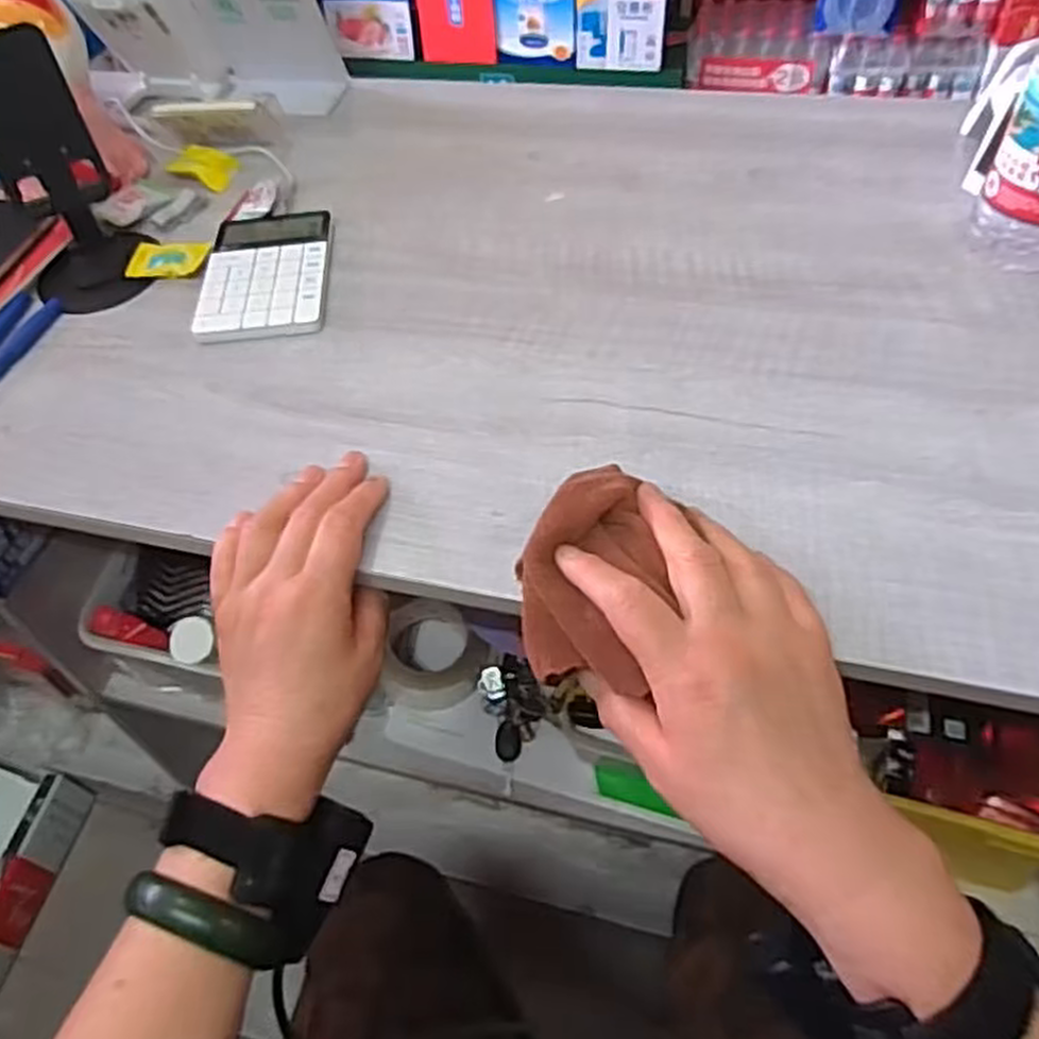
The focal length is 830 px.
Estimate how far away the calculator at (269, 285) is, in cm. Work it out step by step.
Opposite edges: (202, 278), (328, 278)
Real size ≈ 8.8 cm
Size in the image = 328 - 202 = 126 px
Depth = focal length · real size / size in the image = 830 · 8.8 / 126 = 58.0 cm
